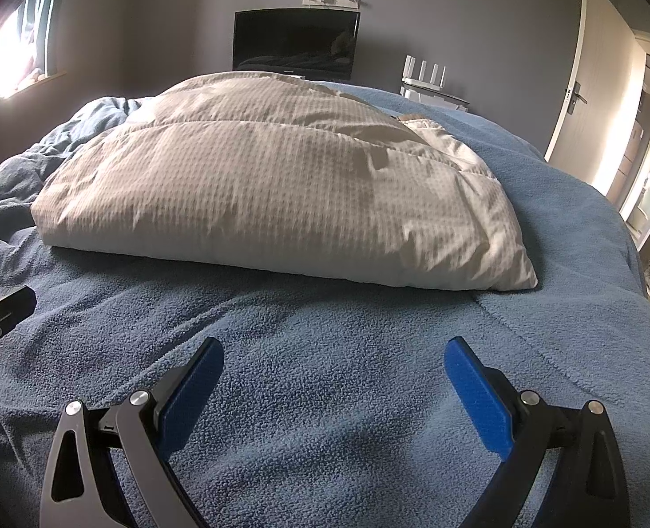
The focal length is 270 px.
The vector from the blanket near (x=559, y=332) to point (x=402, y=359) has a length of 6 in.
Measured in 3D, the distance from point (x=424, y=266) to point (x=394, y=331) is 2 in.
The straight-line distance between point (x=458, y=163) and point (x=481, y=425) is 10 in.
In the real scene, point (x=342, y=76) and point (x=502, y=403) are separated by 64 in, point to point.
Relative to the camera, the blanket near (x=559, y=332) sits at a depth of 6 in.
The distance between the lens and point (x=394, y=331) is 7 in.
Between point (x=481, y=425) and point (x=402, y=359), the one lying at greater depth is point (x=402, y=359).
